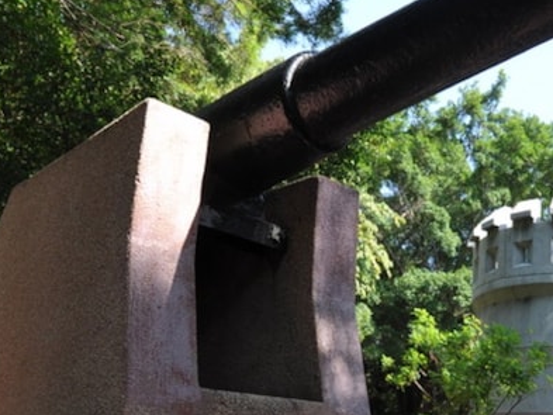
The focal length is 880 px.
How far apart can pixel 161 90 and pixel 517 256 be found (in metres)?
8.43

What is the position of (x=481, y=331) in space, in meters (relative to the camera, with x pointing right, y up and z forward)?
(3.82, -2.32, 16.21)

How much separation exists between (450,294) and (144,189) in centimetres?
2244

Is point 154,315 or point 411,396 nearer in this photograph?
point 154,315

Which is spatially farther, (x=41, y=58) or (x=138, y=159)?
(x=41, y=58)

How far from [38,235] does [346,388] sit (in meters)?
1.62

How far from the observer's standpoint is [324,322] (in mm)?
4208

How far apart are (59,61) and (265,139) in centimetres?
654

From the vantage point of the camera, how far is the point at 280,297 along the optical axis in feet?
14.6

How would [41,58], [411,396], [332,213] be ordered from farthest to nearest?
[411,396] → [41,58] → [332,213]

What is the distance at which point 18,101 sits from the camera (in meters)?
10.4

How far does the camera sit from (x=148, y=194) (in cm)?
372

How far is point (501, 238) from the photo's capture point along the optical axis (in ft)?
54.4

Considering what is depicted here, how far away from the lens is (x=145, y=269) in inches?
143

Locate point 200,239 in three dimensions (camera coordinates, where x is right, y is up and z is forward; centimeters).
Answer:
(-37, -16, 467)

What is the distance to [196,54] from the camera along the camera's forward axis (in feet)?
38.9

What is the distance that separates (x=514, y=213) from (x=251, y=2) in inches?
291

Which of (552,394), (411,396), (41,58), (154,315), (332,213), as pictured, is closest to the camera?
(154,315)

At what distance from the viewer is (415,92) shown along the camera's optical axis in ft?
11.8

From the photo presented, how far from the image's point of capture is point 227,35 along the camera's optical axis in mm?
12558

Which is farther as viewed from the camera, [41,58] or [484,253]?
[484,253]

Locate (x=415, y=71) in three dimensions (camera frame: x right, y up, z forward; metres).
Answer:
(0.56, 0.55, 3.51)

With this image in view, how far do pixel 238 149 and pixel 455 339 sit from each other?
12.4 m
